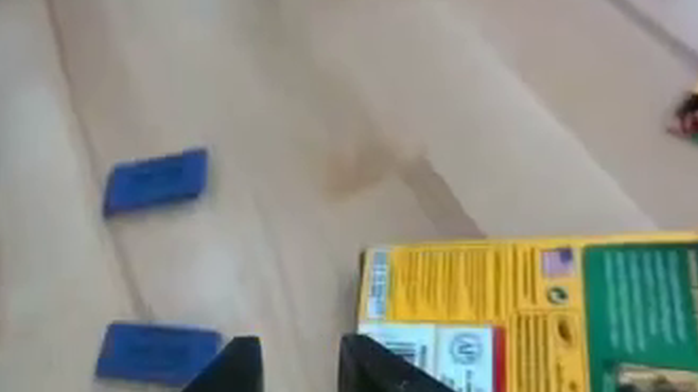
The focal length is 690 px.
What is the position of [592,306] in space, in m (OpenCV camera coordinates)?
(0.068, 0.032, 0.206)

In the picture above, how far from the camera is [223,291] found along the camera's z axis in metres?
0.249

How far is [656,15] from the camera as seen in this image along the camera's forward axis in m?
0.273

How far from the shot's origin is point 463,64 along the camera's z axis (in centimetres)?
28.2

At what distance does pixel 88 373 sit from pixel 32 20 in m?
0.236

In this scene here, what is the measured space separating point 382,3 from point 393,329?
0.519 ft

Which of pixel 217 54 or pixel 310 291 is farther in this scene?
pixel 217 54

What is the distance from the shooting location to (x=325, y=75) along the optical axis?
0.298 metres

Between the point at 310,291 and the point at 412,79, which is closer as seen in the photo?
the point at 310,291

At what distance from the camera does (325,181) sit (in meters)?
0.267

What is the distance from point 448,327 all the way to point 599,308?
1.64 inches

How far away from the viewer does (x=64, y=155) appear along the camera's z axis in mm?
312

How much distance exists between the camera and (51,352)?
0.251 m

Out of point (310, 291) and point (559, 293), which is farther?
point (310, 291)

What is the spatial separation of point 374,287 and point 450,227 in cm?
3.5

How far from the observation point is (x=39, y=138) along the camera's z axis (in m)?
0.324

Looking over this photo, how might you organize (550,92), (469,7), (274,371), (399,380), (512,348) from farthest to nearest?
1. (469,7)
2. (550,92)
3. (274,371)
4. (512,348)
5. (399,380)

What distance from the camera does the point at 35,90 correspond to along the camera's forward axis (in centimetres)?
34.7

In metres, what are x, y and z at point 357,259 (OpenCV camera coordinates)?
(0.002, 0.022, 0.244)

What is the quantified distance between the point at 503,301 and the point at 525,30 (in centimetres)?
12.0

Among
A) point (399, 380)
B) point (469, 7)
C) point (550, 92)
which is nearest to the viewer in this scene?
point (399, 380)

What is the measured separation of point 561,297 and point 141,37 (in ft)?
0.797

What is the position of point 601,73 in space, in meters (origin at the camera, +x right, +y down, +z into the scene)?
(0.088, -0.043, 0.264)
